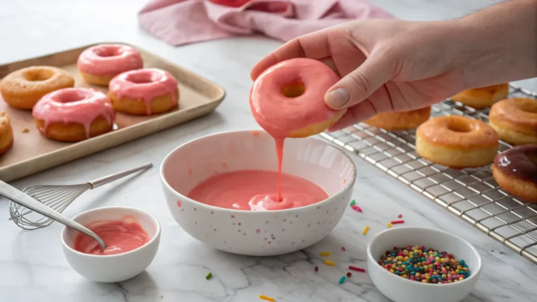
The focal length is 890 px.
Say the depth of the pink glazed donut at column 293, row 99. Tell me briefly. Its depth is about 32.0 inches.
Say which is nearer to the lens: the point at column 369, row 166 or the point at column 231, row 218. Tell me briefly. The point at column 231, row 218.
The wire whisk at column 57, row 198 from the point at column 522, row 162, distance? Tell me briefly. 18.9 inches
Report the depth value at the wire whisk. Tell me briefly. Roughly 35.7 inches from the viewpoint.
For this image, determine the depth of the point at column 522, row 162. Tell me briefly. The point at column 522, row 162 sits about 36.6 inches away.
